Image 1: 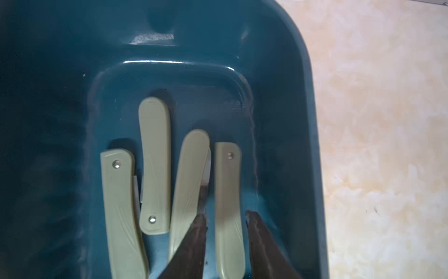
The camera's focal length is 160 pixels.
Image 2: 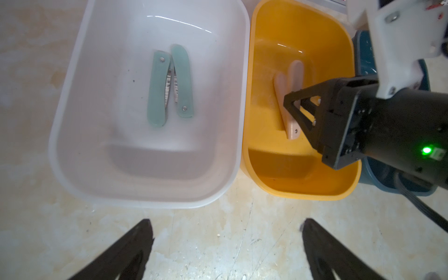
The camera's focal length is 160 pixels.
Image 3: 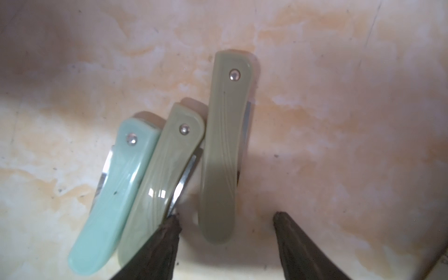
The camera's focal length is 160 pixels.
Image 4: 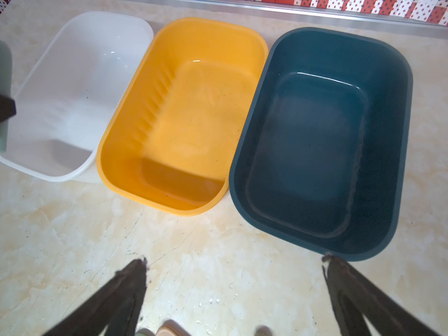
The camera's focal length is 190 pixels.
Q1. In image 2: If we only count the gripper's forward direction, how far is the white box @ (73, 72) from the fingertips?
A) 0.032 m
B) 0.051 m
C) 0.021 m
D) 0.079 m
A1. D

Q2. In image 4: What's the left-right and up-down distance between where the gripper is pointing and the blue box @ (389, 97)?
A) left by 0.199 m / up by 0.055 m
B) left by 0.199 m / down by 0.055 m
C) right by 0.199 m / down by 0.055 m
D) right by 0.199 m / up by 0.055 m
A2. D

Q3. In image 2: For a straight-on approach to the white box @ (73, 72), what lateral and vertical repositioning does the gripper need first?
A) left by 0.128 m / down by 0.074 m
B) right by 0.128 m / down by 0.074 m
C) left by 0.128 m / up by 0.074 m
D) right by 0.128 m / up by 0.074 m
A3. C

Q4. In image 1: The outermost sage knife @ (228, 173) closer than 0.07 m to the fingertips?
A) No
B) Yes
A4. B

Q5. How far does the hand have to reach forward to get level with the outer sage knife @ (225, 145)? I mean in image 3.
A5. 0.013 m

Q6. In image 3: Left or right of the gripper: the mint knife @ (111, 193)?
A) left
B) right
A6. A

